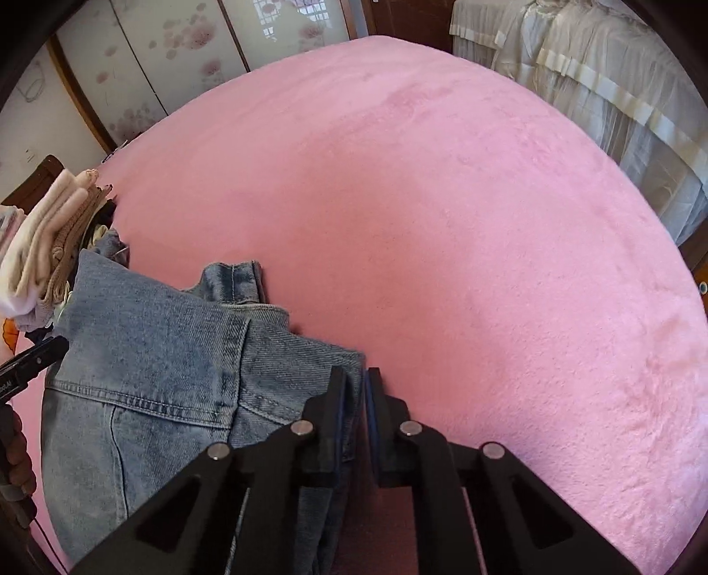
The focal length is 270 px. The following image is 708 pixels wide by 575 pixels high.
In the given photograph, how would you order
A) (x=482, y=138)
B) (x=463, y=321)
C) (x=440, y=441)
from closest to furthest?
(x=440, y=441) < (x=463, y=321) < (x=482, y=138)

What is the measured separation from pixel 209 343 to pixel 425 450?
11.2 cm

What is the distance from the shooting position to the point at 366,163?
20.2 centimetres

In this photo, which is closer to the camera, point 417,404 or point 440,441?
point 440,441

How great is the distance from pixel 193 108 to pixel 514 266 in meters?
1.09

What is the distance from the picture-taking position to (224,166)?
0.892 feet

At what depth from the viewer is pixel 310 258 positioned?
0.543 ft

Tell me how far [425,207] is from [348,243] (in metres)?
0.06

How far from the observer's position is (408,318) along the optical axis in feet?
0.44

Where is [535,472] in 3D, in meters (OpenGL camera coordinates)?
(0.083, -0.077, -0.086)

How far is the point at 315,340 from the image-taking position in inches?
4.98

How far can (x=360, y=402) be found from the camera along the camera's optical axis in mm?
116

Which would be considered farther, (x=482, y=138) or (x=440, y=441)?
(x=482, y=138)

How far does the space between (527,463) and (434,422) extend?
5.2cm

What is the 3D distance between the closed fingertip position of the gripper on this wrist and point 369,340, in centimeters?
2.0

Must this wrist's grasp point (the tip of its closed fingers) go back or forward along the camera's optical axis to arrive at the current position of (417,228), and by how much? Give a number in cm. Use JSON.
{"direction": "forward", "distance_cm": 2.9}

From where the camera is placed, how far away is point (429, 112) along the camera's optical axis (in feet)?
0.76

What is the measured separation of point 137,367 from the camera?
110 mm

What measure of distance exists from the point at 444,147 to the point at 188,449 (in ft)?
0.91

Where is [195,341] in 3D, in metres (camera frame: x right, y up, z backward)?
(-0.083, -0.019, -0.123)

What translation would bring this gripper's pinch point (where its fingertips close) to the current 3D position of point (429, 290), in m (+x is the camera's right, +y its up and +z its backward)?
(0.038, 0.044, -0.008)

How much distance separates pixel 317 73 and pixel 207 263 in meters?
0.55

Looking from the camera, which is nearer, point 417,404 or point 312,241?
point 417,404

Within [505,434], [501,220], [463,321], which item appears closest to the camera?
[505,434]

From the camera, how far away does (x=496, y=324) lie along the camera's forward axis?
0.12 m

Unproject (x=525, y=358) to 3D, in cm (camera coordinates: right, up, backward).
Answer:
(8.3, -2.6, -11.1)

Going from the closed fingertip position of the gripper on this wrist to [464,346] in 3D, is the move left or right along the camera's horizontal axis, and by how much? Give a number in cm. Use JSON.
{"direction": "right", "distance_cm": 5.1}
